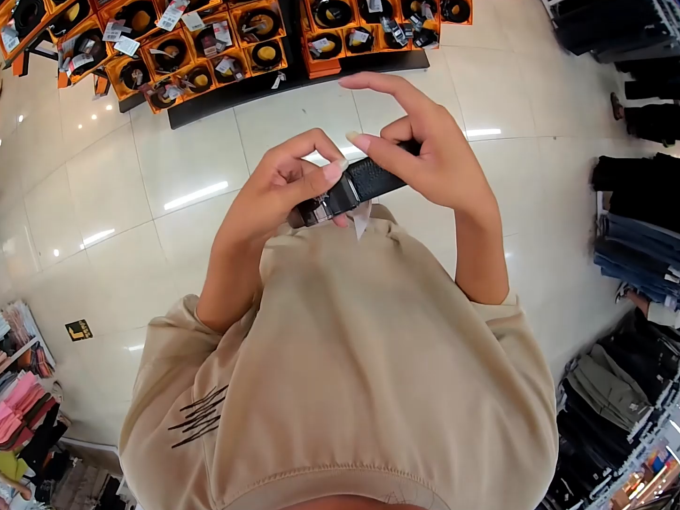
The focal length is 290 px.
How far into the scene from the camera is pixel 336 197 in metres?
0.27

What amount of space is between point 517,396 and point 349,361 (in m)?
0.18

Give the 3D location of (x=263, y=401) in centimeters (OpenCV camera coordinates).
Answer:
(-5.9, 11.5, 20.2)

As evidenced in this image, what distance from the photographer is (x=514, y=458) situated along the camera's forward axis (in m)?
0.17

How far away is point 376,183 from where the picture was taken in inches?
9.92

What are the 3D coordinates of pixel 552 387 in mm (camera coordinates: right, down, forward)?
(249, 146, 241)

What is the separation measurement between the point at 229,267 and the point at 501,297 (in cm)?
33.1

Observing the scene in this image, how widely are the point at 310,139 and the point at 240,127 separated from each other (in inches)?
49.29

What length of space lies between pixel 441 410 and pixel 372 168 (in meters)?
0.22

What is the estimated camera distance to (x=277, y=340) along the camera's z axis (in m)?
0.26

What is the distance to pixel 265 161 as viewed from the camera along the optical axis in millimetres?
239

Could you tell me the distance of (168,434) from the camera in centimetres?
17.6

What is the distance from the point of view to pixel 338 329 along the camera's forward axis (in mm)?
293

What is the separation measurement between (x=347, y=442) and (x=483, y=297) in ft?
0.82

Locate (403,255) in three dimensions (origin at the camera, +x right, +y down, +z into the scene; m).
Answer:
(0.105, 0.000, 0.479)

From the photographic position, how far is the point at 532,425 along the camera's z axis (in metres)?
0.20

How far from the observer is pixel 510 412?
0.703 feet
